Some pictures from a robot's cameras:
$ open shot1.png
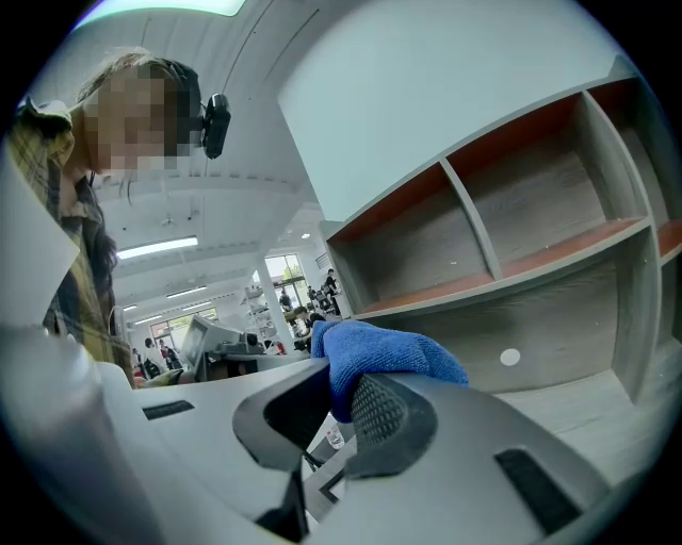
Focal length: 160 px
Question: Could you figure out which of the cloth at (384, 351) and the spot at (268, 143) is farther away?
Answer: spot at (268, 143)

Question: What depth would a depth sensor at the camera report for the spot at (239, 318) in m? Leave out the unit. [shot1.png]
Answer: 3.64

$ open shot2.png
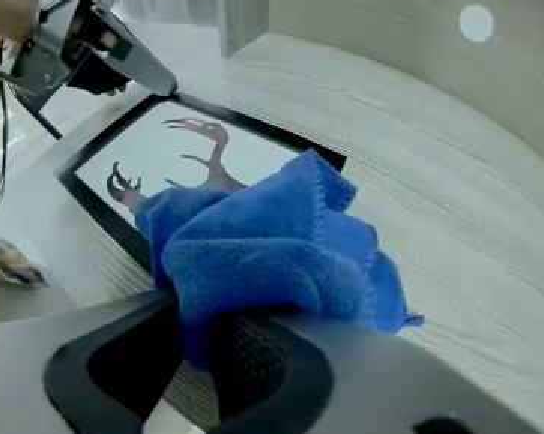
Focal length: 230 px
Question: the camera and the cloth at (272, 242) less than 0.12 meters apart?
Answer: yes

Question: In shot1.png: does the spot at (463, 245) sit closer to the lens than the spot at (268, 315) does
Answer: yes

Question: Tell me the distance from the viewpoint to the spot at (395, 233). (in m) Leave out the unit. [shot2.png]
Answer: 0.17

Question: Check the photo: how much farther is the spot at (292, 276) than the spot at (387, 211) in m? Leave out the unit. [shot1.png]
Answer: 3.46

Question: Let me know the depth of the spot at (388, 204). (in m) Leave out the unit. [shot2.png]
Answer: 0.18

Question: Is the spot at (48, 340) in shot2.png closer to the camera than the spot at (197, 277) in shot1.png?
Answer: yes

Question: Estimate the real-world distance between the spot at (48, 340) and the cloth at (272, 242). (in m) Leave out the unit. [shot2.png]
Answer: 0.08

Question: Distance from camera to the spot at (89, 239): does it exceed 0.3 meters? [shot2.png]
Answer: no

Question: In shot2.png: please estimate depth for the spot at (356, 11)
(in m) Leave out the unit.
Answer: 0.26

